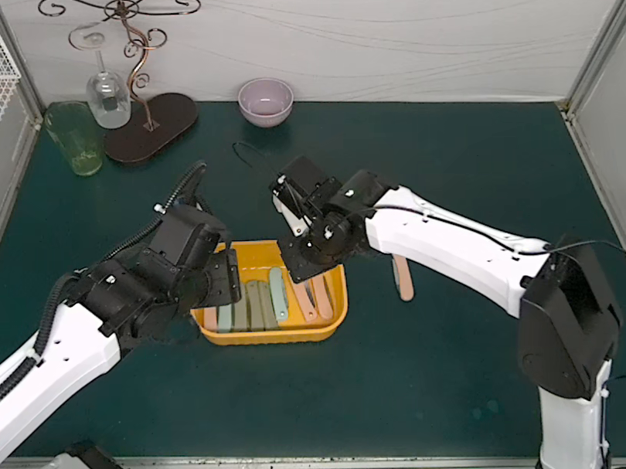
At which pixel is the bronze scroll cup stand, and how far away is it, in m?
(154, 129), 1.179 m
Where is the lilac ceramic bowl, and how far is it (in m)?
(263, 103), 1.208 m
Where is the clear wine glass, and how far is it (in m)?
(115, 110), 0.943 m
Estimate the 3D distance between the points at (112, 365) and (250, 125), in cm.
71.1
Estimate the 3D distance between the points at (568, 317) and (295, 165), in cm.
34.2
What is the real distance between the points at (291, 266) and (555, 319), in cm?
37.6
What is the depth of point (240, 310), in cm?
92.6
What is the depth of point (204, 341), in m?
0.889
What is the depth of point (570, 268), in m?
0.532
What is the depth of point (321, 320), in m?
0.923
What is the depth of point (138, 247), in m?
0.599
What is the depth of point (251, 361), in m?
0.894
